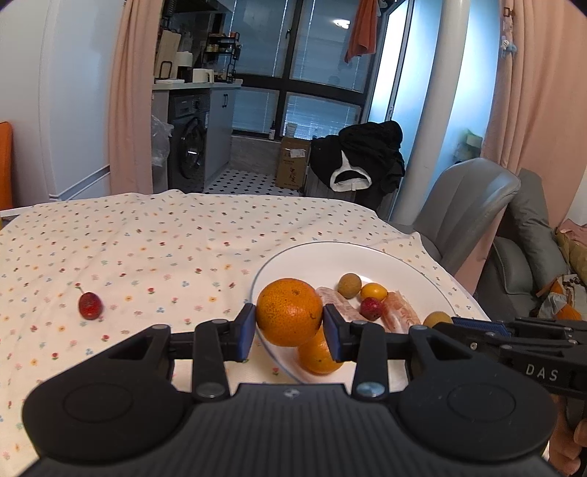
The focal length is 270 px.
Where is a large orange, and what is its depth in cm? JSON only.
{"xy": [289, 317], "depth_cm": 13.8}
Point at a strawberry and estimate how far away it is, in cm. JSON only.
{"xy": [89, 305], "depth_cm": 19.8}
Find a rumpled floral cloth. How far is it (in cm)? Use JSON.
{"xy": [146, 250], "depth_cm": 30.5}
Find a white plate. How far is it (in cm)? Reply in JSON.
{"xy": [329, 257], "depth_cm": 30.6}
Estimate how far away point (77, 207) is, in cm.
35.7
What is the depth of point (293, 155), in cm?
233.1
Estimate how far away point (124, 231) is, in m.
0.313
